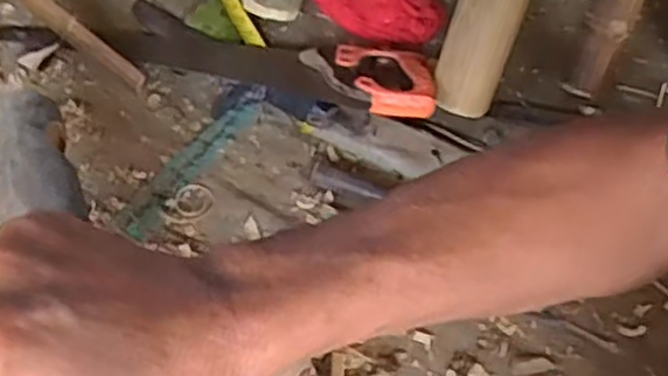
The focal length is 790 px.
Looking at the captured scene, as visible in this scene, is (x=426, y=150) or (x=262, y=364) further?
(x=426, y=150)

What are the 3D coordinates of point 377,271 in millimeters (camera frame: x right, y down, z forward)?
(17, 32, 306)

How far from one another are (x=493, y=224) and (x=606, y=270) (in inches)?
2.45

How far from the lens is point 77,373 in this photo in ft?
0.818

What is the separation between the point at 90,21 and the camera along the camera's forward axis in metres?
0.952

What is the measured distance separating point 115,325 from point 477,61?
63.7 centimetres

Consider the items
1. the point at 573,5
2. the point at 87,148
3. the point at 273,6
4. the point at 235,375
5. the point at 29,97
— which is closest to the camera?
the point at 235,375

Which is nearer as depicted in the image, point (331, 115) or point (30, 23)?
point (331, 115)

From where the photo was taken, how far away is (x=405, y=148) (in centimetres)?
83.4

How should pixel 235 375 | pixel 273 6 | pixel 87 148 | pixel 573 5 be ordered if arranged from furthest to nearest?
1. pixel 573 5
2. pixel 273 6
3. pixel 87 148
4. pixel 235 375

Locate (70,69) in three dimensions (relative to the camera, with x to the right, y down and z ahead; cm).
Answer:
(-29.3, -13.2, 87.9)

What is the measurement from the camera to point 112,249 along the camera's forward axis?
11.46 inches

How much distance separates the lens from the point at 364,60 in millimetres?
888

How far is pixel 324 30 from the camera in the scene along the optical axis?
0.959m

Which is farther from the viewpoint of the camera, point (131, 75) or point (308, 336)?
point (131, 75)

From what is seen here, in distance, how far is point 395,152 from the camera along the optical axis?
2.732 feet

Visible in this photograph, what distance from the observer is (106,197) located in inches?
30.93

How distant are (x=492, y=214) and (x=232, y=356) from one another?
12.2 cm

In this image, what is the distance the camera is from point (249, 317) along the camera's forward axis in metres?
0.286

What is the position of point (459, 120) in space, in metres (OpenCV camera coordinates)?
(0.138, -0.074, 0.866)

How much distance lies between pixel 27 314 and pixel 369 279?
0.404 feet

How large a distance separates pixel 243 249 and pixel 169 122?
57.2 centimetres

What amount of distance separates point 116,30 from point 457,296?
72.1 cm
